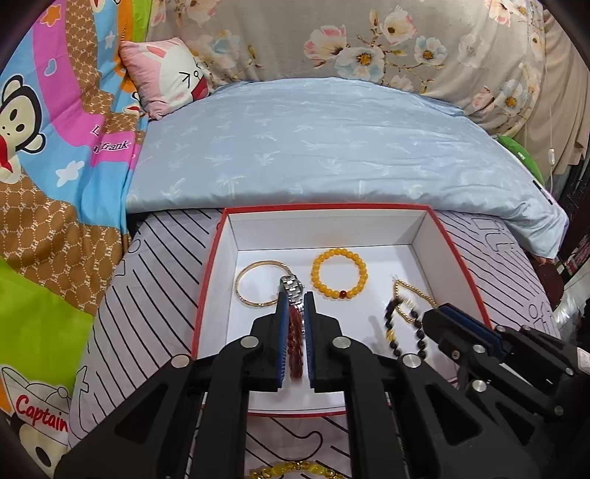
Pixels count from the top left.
the spot at pixel column 264, row 86 range from camera: 0.741 m
depth at the spot at pixel column 156, row 75: 0.493 m
more remote of the spot at pixel column 185, row 192 and the spot at pixel column 481, row 179: the spot at pixel column 481, row 179
the spot at pixel column 256, row 254 depth from viewpoint: 0.261 m
the spot at pixel column 253, row 161 distance from viewpoint: 0.339 m
the spot at pixel column 348, row 383 depth: 0.060 m
